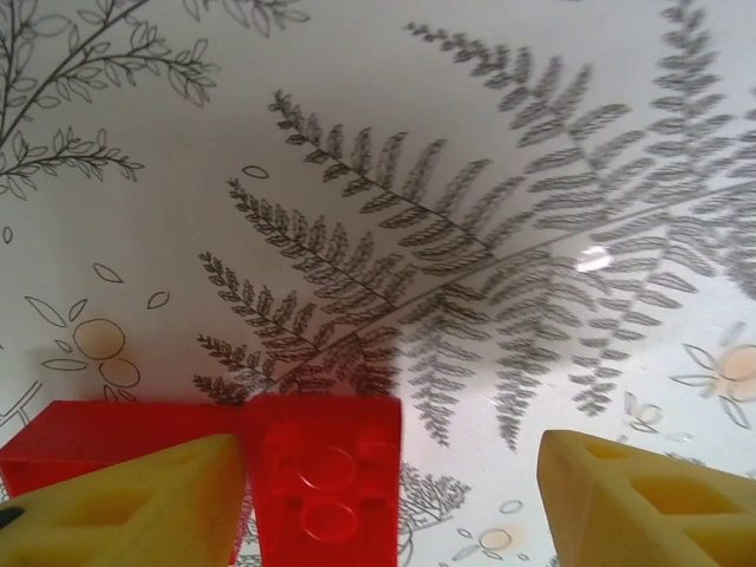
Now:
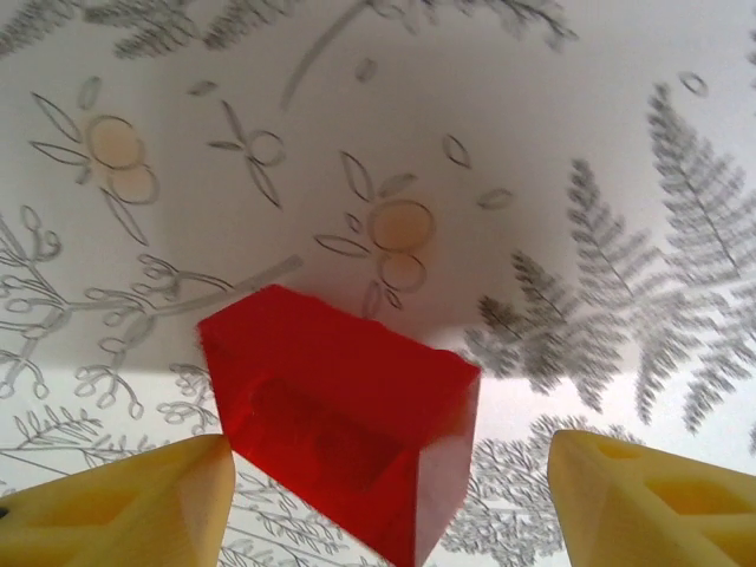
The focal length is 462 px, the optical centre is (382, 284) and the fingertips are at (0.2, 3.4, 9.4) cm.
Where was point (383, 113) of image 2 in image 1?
[38, 261]
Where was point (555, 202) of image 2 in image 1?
[205, 289]
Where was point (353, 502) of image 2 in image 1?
out of view
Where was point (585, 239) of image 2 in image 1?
[246, 311]
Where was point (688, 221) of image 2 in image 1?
[320, 274]
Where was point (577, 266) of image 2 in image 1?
[253, 334]
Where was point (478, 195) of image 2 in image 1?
[142, 300]
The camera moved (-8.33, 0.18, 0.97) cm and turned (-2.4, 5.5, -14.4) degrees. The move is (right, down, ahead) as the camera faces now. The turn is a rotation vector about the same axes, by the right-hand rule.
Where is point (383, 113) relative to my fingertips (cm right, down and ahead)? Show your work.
In image 1: (38, 261)
Lens distortion: small
With the camera's turn undone = (38, 261) rotated by (2.4, -5.5, 14.4) degrees = (-18, 141)
Disparity in x = -18 − 383 = -401 px
Pixels from centre = -18 − 382 = -400 px
Depth = (focal length × move right − pixels from centre × move ahead) ÷ disparity = (462 × (-8.33) − (-400) × 0.97) ÷ (-401) = (-3848.46 − (-388)) ÷ (-401) = -3460.46 ÷ (-401) = 8.6 cm
Right of the camera = (x − centre x) × depth ÷ focal length = (383 − 382) × 8.6 ÷ 462 = 0.0 cm
Down from the camera = (y − centre y) × depth ÷ focal length = (113 − 284) × 8.6 ÷ 462 = -3.2 cm
Offset = (right, down, depth) − fingertips = (0.0, -3.2, 8.6) − (0.2, 3.4, 9.4) = (-0.2, -6.6, -0.8) cm
Between the fingers? no
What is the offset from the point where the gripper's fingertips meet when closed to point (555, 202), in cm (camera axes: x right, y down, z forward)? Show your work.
In image 1: (205, 289)
Lens distortion: small
With the camera's turn undone = (205, 289) rotated by (2.4, -5.5, 14.4) degrees = (159, 218)
Disparity in x = 159 − 555 = -396 px
Pixels from centre = 159 − 382 = -223 px
Depth = (focal length × move right − pixels from centre × move ahead) ÷ disparity = (462 × (-8.33) − (-223) × 0.97) ÷ (-396) = (-3848.46 − (-216.31)) ÷ (-396) = -3632.15 ÷ (-396) = 9.2 cm
Right of the camera = (x − centre x) × depth ÷ focal length = (555 − 382) × 9.2 ÷ 462 = 3.4 cm
Down from the camera = (y − centre y) × depth ÷ focal length = (202 − 284) × 9.2 ÷ 462 = -1.6 cm
Offset = (right, down, depth) − fingertips = (3.4, -1.6, 9.2) − (0.2, 3.4, 9.4) = (3.2, -5.0, -0.2) cm
Between the fingers? no
